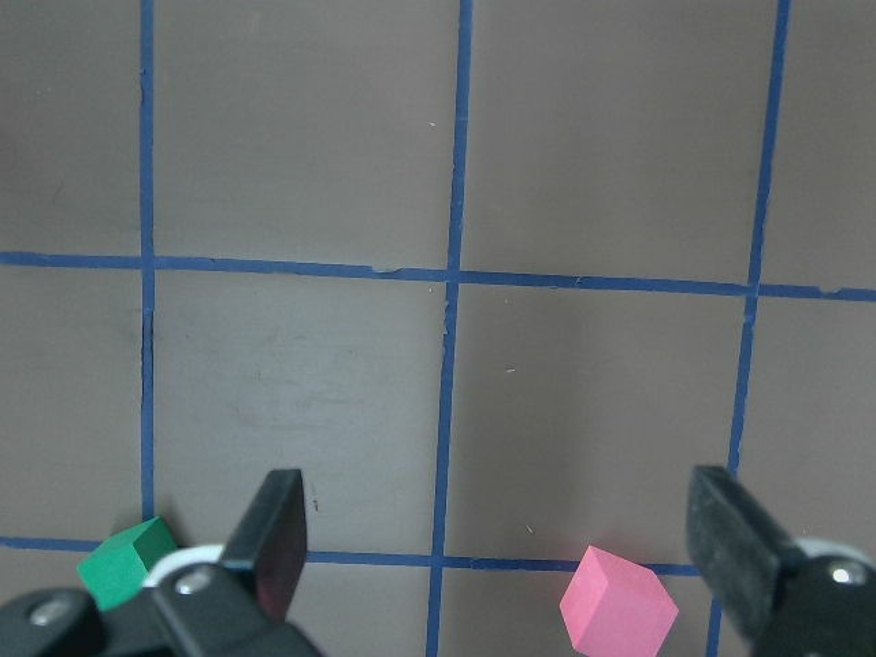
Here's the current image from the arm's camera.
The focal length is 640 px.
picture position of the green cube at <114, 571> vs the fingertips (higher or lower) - lower
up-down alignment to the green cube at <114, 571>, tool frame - down 20.3cm
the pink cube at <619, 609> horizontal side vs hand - right
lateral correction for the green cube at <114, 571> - left
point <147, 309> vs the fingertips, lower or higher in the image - higher
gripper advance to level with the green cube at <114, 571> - 27.0cm
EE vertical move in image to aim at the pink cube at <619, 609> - down
